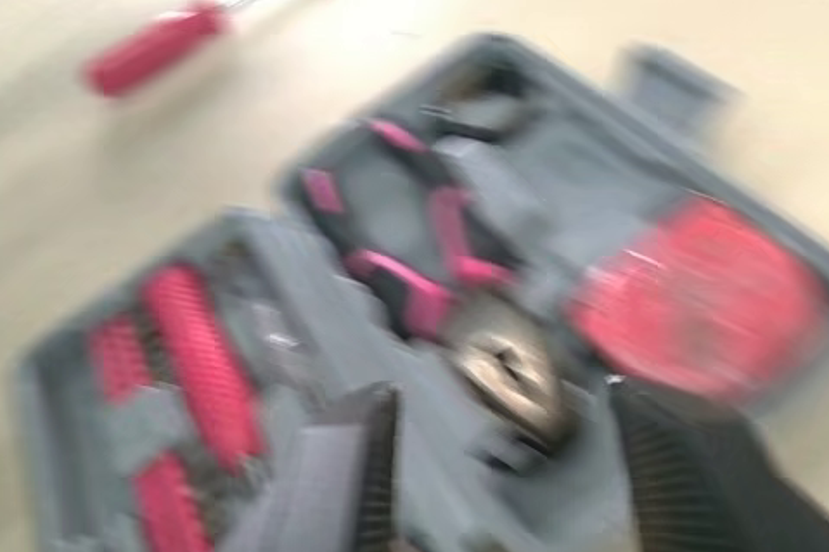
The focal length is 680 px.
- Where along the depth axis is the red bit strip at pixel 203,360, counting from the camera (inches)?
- 9.5 inches, roughly.
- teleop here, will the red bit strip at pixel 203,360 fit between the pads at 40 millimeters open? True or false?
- true
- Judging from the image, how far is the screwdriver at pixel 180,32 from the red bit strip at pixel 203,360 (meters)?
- Straight line: 0.252 meters.
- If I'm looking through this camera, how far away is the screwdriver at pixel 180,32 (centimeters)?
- Depth: 39.5 centimeters.
